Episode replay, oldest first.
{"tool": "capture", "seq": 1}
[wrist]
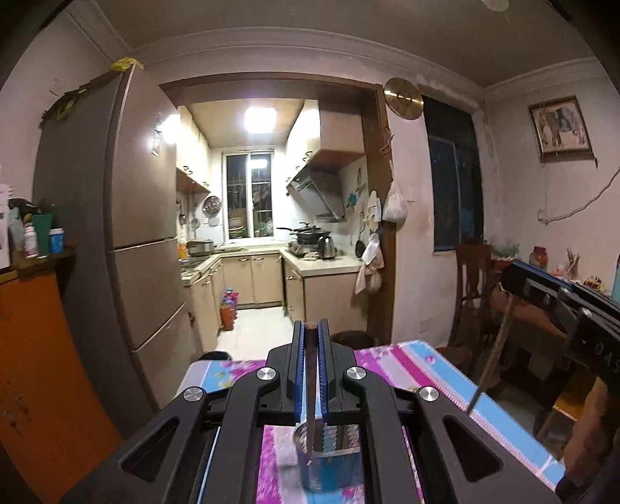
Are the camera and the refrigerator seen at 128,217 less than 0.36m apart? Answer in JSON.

{"answer": false}

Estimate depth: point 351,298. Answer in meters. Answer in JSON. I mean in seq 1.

{"answer_m": 1.81}

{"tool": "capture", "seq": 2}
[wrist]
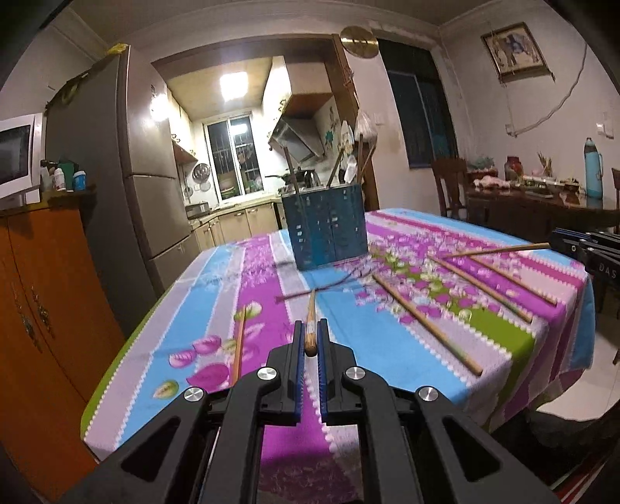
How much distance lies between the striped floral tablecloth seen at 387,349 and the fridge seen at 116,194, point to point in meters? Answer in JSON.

{"answer_m": 1.04}

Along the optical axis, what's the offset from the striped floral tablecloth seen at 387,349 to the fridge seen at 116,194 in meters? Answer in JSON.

{"answer_m": 0.48}

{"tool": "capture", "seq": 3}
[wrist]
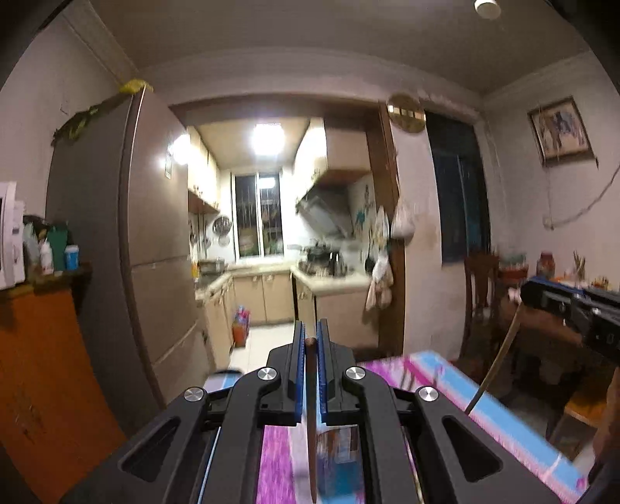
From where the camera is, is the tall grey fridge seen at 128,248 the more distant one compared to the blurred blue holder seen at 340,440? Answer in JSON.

{"answer": true}

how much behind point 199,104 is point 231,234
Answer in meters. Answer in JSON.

{"answer_m": 2.16}

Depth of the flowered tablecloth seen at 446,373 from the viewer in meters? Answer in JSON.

{"answer_m": 0.59}

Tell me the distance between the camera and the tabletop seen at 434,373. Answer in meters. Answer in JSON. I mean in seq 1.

{"answer_m": 0.55}

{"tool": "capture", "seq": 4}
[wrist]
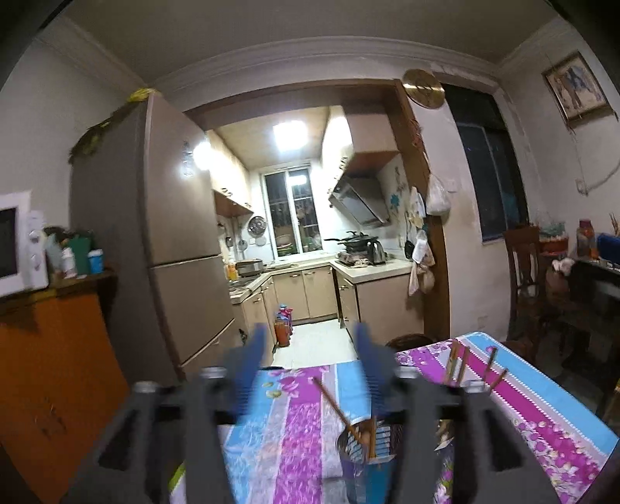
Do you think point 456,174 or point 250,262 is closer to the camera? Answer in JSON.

{"answer": "point 456,174"}

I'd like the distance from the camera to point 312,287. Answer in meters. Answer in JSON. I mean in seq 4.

{"answer_m": 3.06}

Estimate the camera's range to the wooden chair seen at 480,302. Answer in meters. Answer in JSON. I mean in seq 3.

{"answer_m": 1.64}

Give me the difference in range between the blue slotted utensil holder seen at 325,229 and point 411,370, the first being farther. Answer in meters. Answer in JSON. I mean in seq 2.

{"answer_m": 0.24}

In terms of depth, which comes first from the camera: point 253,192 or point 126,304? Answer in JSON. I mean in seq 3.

{"answer": "point 126,304"}

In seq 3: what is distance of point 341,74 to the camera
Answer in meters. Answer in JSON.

{"answer_m": 1.33}

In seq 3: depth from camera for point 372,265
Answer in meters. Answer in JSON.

{"answer_m": 1.87}

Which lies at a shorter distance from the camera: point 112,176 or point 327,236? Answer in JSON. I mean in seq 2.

{"answer": "point 327,236"}

